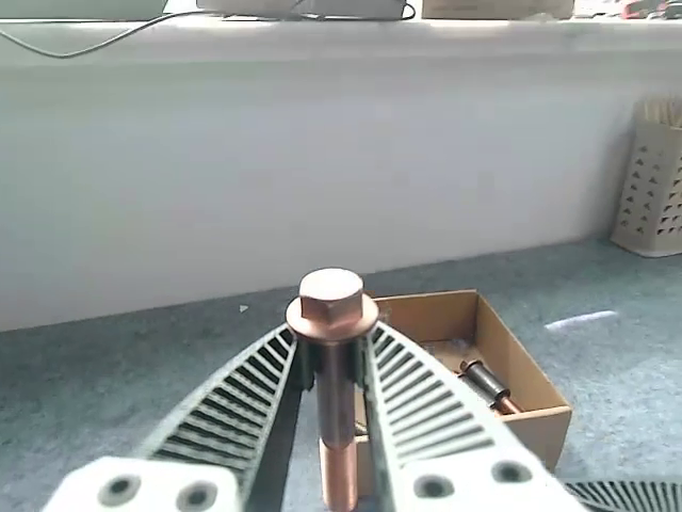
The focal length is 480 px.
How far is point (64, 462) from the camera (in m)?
0.333
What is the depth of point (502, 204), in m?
0.589
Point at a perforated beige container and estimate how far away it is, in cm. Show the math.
Position in the image: (652, 176)
Opposite edges: (646, 121), (646, 256)
Span in pixels = 256 - 121 = 135 px
True span: about 16.6 cm
Distance from the camera = focal length * true span / span in pixels = 480 * 16.6 / 135 = 59.0 cm
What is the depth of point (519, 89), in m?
0.521
